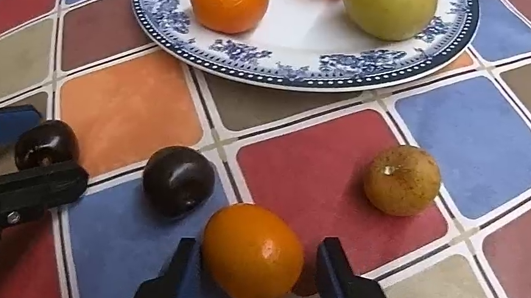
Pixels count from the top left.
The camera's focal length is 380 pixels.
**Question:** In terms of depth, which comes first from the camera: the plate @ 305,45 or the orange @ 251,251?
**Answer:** the orange

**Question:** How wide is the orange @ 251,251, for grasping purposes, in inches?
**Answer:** 1.3 in

